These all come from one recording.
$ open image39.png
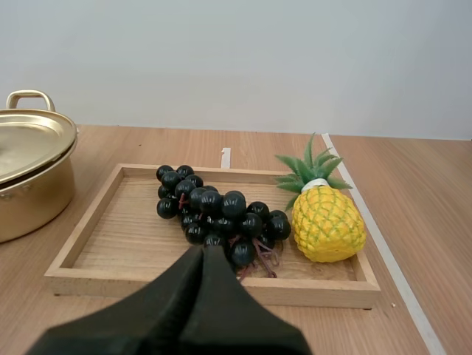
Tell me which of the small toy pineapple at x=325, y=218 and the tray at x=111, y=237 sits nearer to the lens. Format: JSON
{"answer": "small toy pineapple"}
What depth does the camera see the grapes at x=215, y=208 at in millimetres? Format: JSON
{"answer_mm": 238}
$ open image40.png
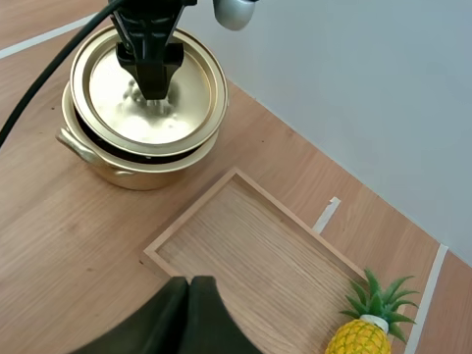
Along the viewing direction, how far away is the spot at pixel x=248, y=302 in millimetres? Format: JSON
{"answer_mm": 392}
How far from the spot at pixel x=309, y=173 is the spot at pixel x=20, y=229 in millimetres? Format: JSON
{"answer_mm": 361}
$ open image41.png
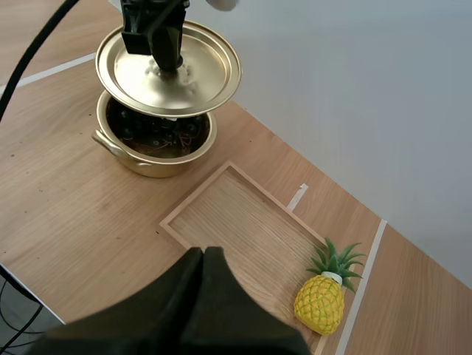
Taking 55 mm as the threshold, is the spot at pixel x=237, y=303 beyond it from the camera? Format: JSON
{"answer": true}
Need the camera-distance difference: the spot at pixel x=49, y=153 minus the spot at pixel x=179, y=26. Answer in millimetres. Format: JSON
{"answer_mm": 130}
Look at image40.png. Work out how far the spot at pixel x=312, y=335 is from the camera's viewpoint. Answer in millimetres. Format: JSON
{"answer_mm": 395}
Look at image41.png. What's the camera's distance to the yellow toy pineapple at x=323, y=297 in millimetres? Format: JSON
{"answer_mm": 350}
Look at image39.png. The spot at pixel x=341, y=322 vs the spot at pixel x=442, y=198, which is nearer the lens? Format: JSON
{"answer": "spot at pixel x=341, y=322"}
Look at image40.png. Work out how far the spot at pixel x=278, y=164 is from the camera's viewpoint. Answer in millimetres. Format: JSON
{"answer_mm": 527}
